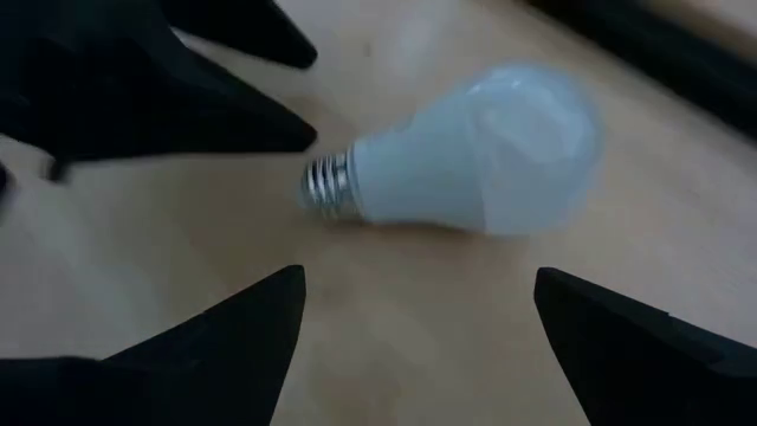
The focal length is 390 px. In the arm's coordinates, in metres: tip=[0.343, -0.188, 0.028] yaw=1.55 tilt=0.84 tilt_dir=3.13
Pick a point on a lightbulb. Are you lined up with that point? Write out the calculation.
Lightbulb: pixel (481, 167)
Where the gripper would land if lowered straight down: (411, 309)
Offset right in the picture ≈ 0.018 m
Offset up in the picture ≈ 0.030 m
Picture right, in the arm's axes = (cos(yaw), sin(yaw)) = (cos(1.55), sin(1.55)) = (0.021, 1.000)
Picture up, in the arm's axes = (-sin(yaw), cos(yaw)) = (-1.000, 0.021)
Move = offset right × picture right + offset up × picture up = 0.018 × (0.021, 1.000) + 0.030 × (-1.000, 0.021) = (-0.030, 0.019) m
Target = tip + move = (0.343, -0.188) + (-0.030, 0.019) = (0.313, -0.169) m
Distance to move = √((-0.030)² + 0.019²) = 0.036 m
Lined up (within 0.02 m)? 0.036 ≥ 0.02, so no
